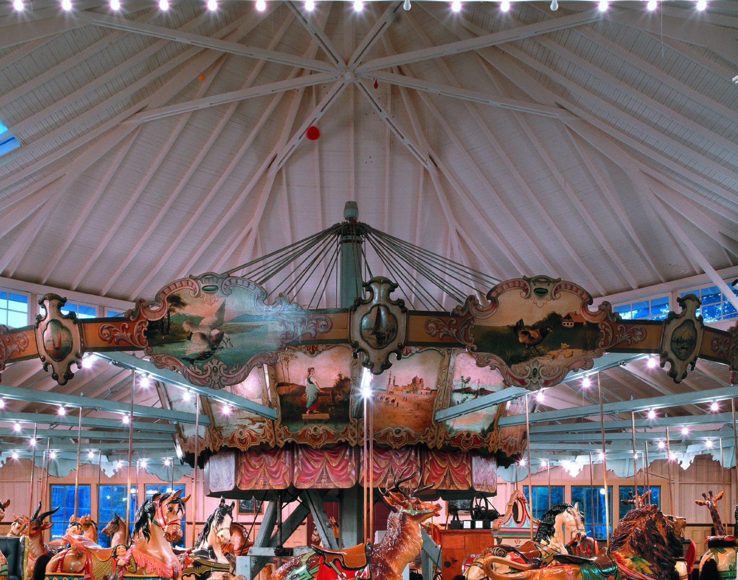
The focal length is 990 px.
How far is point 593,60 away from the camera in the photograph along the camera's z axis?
50.8 feet

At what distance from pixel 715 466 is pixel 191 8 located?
18.8 meters

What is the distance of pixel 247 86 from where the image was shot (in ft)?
57.5

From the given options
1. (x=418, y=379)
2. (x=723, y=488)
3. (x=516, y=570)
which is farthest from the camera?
(x=723, y=488)

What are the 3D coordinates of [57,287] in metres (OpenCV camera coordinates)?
(-6.54, -0.05, 20.58)

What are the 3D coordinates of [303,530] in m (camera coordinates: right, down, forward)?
(-1.85, 6.74, 27.39)

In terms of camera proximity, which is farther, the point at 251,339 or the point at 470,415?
the point at 470,415

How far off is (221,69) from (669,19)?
7929 millimetres

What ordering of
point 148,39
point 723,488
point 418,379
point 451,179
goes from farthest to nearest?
point 723,488 → point 451,179 → point 148,39 → point 418,379

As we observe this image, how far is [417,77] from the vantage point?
1773 centimetres

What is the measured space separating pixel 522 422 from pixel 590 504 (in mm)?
15153

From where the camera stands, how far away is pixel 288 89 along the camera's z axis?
17083 millimetres

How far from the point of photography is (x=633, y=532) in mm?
11578

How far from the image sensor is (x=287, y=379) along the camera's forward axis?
42.0 feet

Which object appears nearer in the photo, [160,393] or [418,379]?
[418,379]

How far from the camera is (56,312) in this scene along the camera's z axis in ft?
33.8

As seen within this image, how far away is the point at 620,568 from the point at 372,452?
3688 mm

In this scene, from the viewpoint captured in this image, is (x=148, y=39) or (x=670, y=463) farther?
(x=670, y=463)

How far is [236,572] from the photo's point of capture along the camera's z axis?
12.4 m

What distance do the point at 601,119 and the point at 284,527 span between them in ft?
27.2

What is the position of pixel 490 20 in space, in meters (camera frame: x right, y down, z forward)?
(1.90, -4.22, 15.94)

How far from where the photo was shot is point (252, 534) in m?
18.3

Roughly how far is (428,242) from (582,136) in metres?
5.01
